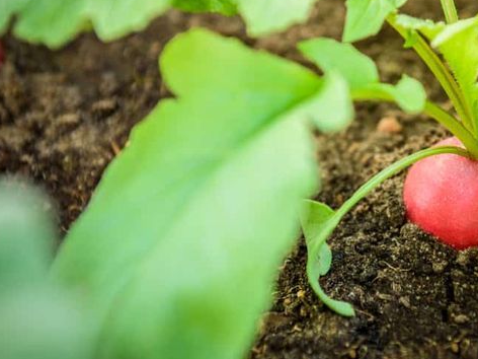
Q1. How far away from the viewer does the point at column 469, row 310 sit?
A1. 9.8 in.

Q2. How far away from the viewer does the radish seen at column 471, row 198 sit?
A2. 10.0 in.

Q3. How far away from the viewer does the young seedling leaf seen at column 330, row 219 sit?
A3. 9.6 in.

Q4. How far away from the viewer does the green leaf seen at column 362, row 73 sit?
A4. 8.8 in.

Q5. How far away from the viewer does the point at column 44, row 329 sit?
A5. 7.4 in.

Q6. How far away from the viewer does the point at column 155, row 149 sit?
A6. 8.1 in.

